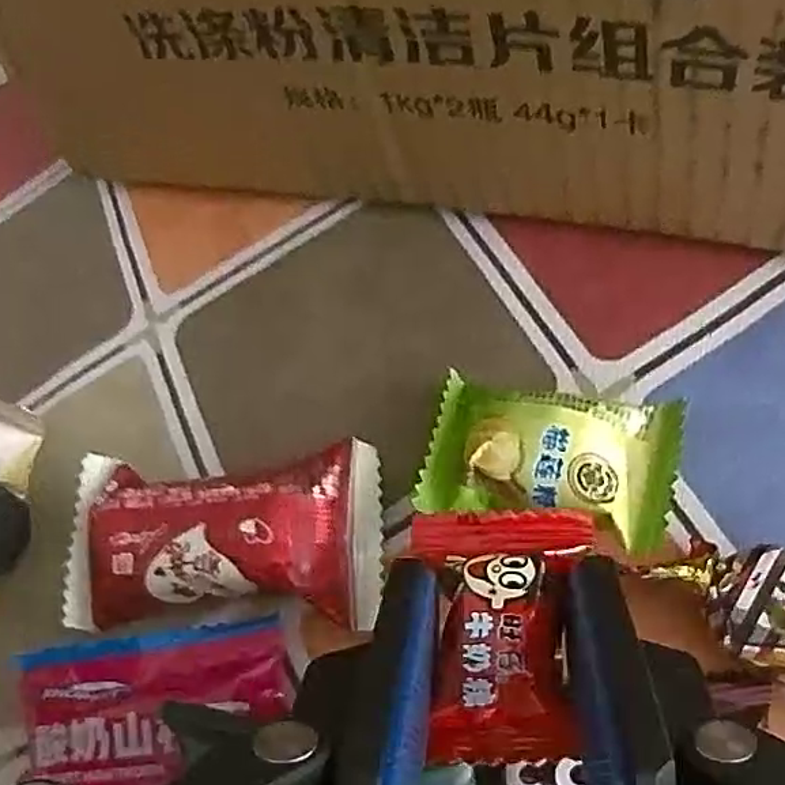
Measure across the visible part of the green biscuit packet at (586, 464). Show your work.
Actual span ~ 4.2 cm
Edges: (432, 435), (672, 480)
Span in pixels = sqrt((672 - 432)**2 + (480 - 435)**2) = 244 px
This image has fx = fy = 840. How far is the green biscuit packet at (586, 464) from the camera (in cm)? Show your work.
Depth = focal length * actual span / span in pixels = 840 * 4.2 / 244 = 14.5 cm
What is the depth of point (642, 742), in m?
0.075
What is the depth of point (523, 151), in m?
0.154
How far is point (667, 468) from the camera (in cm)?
13.8
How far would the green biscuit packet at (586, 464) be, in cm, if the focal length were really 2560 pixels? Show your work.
Depth = focal length * actual span / span in pixels = 2560 * 4.2 / 244 = 44.1 cm
